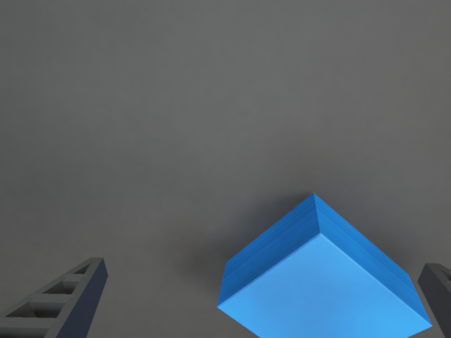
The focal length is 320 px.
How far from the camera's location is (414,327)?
0.668 feet

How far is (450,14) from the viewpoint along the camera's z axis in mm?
163

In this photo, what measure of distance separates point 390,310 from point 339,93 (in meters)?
0.138

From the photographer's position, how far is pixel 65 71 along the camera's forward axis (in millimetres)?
209

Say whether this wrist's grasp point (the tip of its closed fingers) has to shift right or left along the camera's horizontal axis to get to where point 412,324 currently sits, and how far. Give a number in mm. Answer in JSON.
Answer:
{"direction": "right", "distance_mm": 107}

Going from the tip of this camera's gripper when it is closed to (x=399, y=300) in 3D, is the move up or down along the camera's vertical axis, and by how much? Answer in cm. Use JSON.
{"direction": "down", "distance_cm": 4.6}

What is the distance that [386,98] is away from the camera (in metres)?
0.186

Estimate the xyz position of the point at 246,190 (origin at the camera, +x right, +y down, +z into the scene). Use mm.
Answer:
(15, 15, 229)

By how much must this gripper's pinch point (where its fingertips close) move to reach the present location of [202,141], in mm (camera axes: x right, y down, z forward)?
(-28, -53, 108)

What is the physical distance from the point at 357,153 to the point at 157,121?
13.3 cm

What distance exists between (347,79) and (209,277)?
0.627ft

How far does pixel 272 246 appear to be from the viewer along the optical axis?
0.714 ft

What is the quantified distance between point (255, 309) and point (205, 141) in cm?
12.0

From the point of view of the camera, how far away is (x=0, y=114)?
0.232 meters

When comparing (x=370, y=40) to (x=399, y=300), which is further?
(x=399, y=300)

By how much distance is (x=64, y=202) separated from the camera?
26.2 cm

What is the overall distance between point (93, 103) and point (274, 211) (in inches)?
5.80

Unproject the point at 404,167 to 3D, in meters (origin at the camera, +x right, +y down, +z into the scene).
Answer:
(0.115, -0.001, 0.204)

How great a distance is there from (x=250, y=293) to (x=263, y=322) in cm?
2.9

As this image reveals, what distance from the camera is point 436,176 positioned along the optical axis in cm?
20.3

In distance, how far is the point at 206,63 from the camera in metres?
0.193

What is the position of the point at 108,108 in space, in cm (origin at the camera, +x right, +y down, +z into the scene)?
(-7.9, -4.1, 21.7)

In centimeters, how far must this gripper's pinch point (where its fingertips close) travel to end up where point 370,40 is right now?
14.0

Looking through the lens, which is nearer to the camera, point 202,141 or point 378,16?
point 378,16
